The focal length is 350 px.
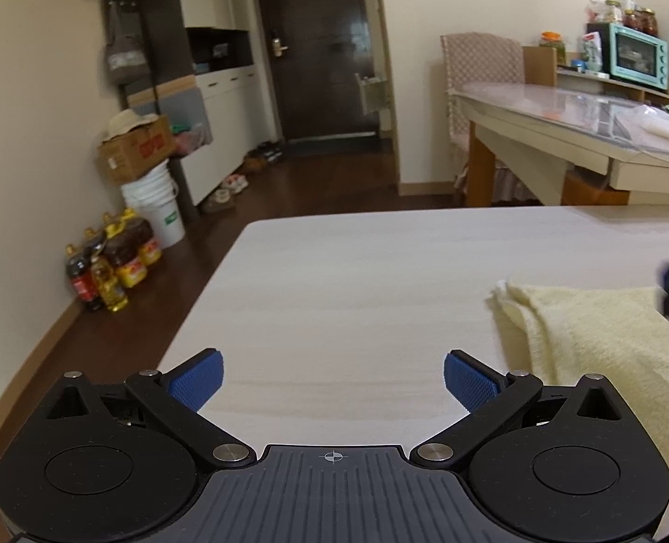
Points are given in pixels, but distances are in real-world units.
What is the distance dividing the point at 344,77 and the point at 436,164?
1.643 metres

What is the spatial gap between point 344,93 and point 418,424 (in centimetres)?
327.8

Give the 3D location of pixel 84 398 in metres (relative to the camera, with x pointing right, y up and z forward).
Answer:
(-0.064, -0.033, 0.067)

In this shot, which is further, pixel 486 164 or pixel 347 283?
pixel 486 164

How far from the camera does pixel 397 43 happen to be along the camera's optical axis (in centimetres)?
148.9

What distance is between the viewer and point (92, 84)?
4.458 ft

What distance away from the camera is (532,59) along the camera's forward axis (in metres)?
1.272

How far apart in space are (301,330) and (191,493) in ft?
0.699

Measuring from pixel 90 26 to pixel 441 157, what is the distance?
2191 millimetres

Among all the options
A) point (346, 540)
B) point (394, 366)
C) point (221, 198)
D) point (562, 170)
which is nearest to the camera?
point (346, 540)

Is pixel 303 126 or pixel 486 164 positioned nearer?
pixel 486 164

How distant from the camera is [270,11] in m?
2.583

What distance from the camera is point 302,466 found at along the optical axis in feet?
0.185

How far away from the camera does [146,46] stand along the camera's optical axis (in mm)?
1685

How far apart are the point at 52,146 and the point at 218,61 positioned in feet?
6.417

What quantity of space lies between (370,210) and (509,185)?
0.787 m

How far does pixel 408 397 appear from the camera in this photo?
200 mm

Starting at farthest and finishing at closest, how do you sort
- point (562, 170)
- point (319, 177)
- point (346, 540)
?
point (319, 177)
point (562, 170)
point (346, 540)

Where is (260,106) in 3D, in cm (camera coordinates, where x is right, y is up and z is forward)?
(-69.5, 154.7, 296.0)

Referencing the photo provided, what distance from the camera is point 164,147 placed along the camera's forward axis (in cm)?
168.5

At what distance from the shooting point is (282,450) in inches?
2.38

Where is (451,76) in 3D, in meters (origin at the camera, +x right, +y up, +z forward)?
(0.566, 0.938, 1.420)

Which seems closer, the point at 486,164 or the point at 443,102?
the point at 486,164
